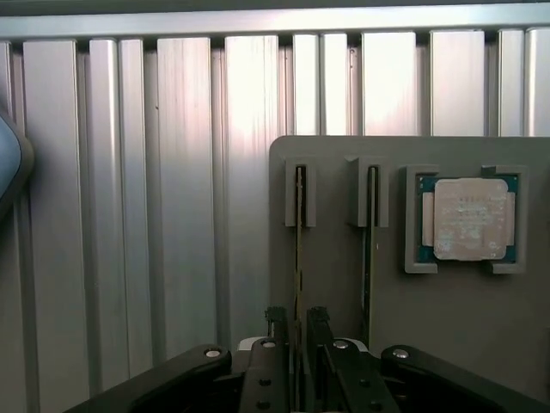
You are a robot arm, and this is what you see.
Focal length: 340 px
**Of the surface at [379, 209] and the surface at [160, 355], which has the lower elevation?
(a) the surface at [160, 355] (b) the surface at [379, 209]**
a

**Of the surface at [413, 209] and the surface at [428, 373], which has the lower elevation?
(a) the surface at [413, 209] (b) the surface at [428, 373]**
a

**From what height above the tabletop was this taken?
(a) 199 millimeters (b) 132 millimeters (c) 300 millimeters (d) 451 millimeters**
a

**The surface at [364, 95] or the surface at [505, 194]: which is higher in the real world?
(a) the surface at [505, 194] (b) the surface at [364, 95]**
a

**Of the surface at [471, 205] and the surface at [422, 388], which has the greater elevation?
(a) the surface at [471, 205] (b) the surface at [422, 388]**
b

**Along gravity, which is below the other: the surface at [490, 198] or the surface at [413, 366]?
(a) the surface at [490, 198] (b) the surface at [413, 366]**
a

